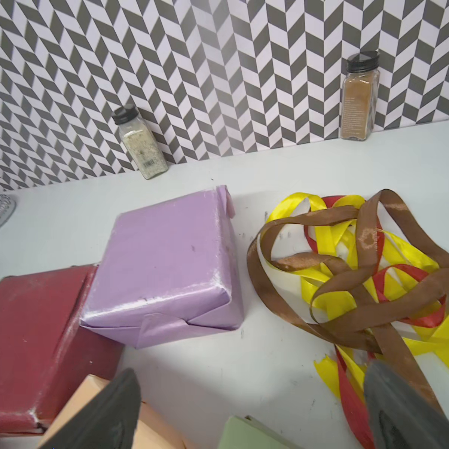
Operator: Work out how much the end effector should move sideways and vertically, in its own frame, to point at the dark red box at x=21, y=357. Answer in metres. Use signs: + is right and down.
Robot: -0.183, 0.095
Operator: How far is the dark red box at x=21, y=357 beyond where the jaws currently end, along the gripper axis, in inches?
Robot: 3.2
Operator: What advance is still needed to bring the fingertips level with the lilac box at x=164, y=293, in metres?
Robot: 0.106
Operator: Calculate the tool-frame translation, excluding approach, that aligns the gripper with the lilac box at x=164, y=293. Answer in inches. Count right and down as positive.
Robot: -2.5, 2.0
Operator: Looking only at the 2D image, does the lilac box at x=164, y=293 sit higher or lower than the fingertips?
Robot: higher
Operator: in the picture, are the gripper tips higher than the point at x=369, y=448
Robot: yes
